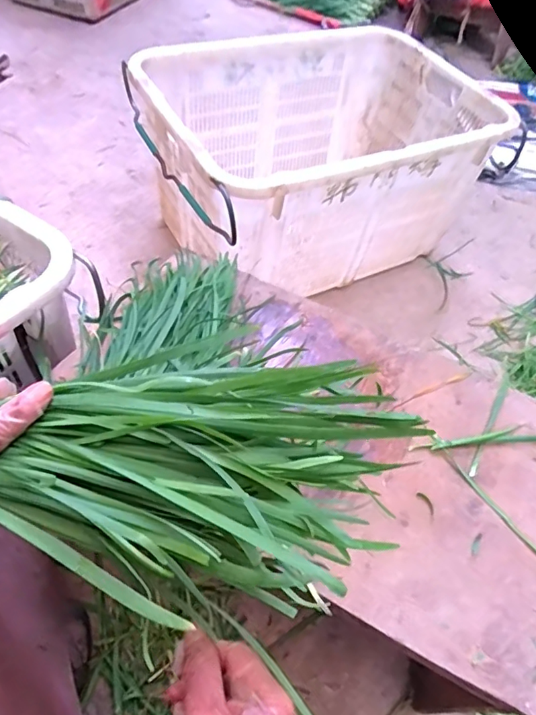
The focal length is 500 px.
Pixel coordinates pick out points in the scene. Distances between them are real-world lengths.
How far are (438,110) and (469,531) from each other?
92.2cm

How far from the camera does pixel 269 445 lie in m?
0.317

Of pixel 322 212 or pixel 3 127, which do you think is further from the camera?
pixel 3 127

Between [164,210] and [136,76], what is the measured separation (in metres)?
0.286

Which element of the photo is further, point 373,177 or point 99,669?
point 373,177

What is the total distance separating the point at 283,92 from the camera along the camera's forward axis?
1109 mm

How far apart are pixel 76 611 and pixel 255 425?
1.729 feet

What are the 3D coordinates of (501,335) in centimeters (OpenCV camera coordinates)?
(48.7, -4.6, 104.9)

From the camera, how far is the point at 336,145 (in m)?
1.267

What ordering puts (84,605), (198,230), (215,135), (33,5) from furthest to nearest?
(33,5), (215,135), (198,230), (84,605)

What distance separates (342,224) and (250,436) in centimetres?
68.9

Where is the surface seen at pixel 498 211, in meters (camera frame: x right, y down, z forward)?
(0.601, -0.380, 1.309)

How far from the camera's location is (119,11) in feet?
5.543

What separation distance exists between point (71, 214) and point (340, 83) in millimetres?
685

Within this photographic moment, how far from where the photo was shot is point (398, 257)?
1120mm

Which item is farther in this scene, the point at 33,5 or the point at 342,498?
the point at 33,5

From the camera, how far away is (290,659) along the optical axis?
2.245 feet

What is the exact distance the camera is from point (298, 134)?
1.207m

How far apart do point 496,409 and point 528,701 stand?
1.010 ft

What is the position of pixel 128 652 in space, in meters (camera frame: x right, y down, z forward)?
(-0.184, 0.390, 0.665)

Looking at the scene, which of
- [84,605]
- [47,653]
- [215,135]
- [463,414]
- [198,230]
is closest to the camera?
[47,653]

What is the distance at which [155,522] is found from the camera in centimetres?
27.8

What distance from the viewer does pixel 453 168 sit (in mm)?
942
